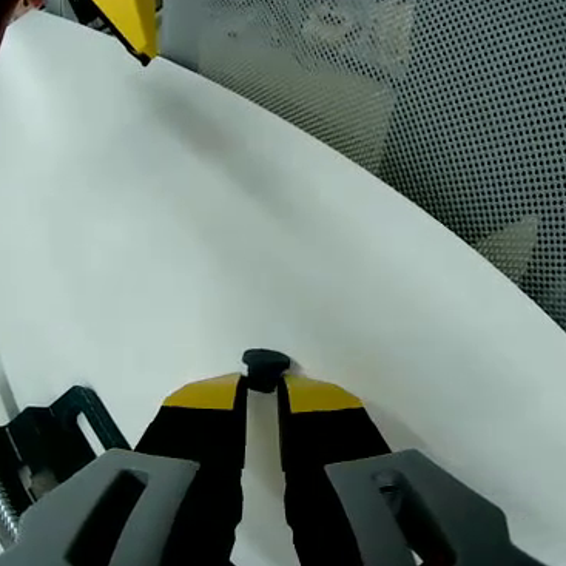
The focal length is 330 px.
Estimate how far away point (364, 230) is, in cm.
15.7
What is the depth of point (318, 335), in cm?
13.5
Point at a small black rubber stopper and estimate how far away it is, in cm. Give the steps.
Position in the image: (267, 364)
Edges: (247, 370), (286, 370)
Size in pixels = 286 - 247 = 39 px
Real size ≈ 1.6 cm
Distance = focal length · real size / size in pixels = 330 · 1.6 / 39 = 13.5 cm
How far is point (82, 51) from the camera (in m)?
0.368
